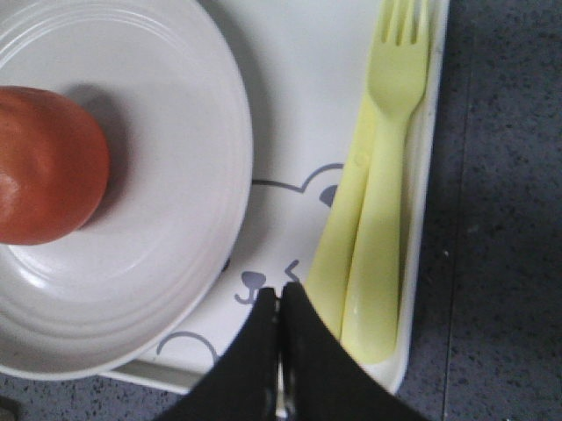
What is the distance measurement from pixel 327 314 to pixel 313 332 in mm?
102

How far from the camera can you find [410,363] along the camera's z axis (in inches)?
7.30

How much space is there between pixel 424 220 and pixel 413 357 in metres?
0.058

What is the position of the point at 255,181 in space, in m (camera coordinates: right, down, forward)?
(-0.011, -0.009, 0.205)

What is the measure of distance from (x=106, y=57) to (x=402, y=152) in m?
0.159

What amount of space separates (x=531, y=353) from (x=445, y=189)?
74 mm

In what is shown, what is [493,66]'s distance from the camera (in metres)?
0.187

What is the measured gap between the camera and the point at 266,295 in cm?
10.6

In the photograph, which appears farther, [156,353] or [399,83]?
[156,353]

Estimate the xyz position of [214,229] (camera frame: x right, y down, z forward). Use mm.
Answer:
(-30, 14, 206)

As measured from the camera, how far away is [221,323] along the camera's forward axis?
0.203m

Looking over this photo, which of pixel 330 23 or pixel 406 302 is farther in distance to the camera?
pixel 330 23

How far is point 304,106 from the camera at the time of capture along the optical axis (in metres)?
0.202

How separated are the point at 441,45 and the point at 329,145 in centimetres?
6.1

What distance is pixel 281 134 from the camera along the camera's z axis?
20.4cm

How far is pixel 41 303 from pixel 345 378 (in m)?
0.204

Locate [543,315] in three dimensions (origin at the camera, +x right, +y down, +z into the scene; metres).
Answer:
(0.107, 0.046, 0.176)

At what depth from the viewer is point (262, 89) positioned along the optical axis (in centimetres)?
20.8

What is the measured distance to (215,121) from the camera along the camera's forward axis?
8.34 inches

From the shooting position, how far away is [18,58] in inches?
9.48

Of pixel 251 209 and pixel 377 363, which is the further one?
pixel 251 209
